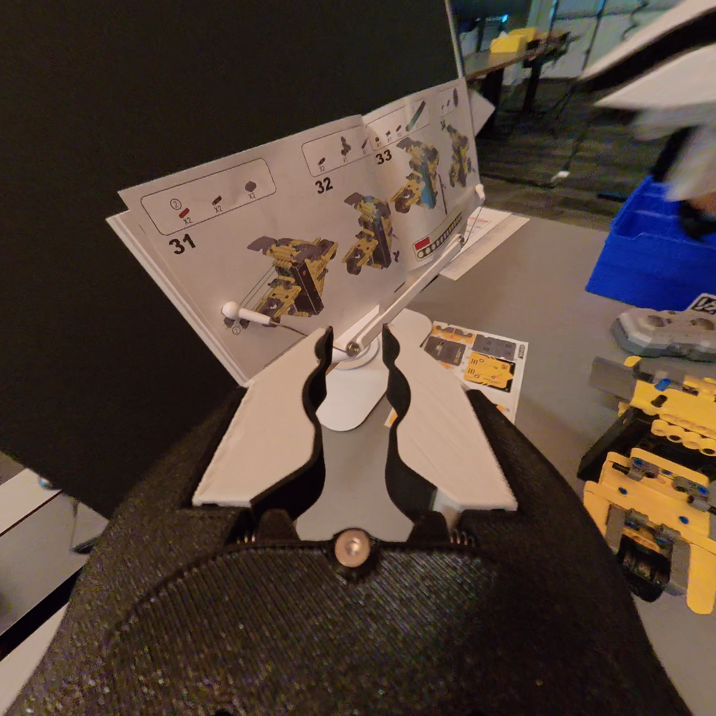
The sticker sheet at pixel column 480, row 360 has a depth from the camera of 39.2 cm.
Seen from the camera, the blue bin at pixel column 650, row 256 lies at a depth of 38.0 cm.
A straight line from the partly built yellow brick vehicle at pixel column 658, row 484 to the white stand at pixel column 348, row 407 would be 26.6 cm long.
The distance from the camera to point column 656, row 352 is 36.2 cm.
